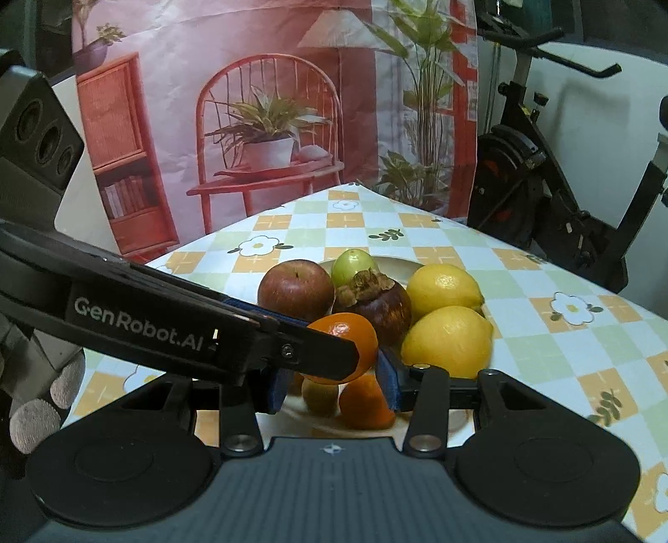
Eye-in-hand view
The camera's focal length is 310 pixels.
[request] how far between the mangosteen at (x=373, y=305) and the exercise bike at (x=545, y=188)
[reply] ~98.2 cm
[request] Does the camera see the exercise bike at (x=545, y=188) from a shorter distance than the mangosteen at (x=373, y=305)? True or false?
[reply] false
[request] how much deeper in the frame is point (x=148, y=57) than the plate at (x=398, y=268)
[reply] ~24.8 cm
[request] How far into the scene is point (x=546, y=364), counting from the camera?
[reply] ~21.0 cm
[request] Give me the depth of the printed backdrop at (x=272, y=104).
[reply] ~73.1 cm
